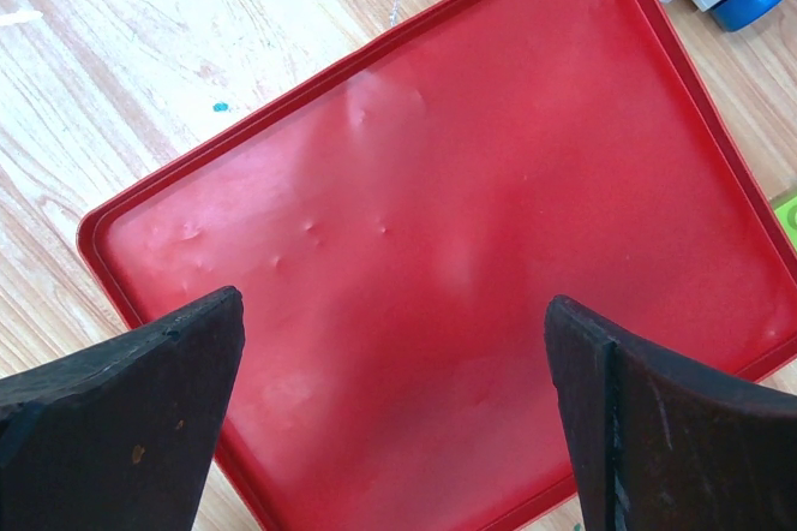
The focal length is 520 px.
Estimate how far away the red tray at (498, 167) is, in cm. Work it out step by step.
Real size ≈ 18.9 cm
Edge pixels: (333, 66), (567, 454)
Size in pixels = √((567 − 333)² + (454 − 66)²) = 453 px
Depth = focal length × real size / size in pixels = 520 × 18.9 / 453 = 21.7 cm
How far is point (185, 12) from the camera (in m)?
0.208
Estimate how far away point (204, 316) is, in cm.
12.2
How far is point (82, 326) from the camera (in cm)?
21.1
